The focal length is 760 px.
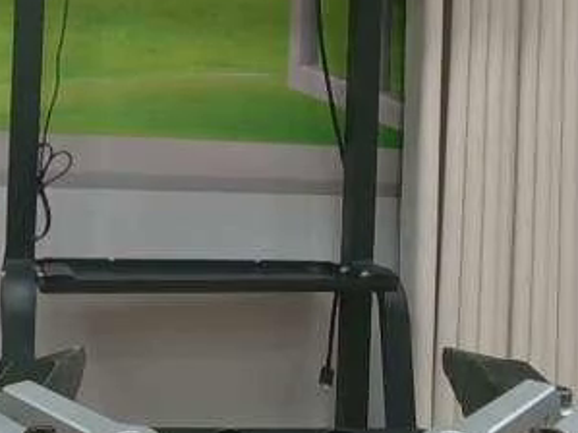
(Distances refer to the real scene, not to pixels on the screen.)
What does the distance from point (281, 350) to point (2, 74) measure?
640mm

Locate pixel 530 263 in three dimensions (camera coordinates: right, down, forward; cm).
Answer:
(39.4, 7.8, 127.8)

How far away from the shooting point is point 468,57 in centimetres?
123.1

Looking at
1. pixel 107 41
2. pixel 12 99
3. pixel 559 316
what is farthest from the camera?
pixel 559 316

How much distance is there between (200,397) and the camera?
126.1 cm

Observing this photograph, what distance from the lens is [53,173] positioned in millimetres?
1168

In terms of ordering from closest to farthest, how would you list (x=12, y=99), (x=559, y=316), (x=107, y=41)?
(x=12, y=99) → (x=107, y=41) → (x=559, y=316)

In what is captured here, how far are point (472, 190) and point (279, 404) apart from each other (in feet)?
1.58

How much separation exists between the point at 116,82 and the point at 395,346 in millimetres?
588

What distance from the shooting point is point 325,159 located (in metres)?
1.31

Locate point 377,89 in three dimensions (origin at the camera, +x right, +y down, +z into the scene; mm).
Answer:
(140, -200, 1212)

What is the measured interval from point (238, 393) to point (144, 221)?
1.088 feet

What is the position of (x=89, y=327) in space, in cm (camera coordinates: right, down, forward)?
(-31.7, 17.8, 119.6)

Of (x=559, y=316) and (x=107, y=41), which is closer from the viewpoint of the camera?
(x=107, y=41)

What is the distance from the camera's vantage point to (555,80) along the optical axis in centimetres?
127.3

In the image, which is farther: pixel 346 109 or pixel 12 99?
pixel 346 109

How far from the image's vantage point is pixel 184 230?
1.24 meters

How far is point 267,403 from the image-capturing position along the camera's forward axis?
1.30 m

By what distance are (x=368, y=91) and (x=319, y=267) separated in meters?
0.29

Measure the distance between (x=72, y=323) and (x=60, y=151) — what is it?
27.3cm

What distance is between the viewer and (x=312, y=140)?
1296 mm

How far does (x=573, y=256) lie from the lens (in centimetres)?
129.8
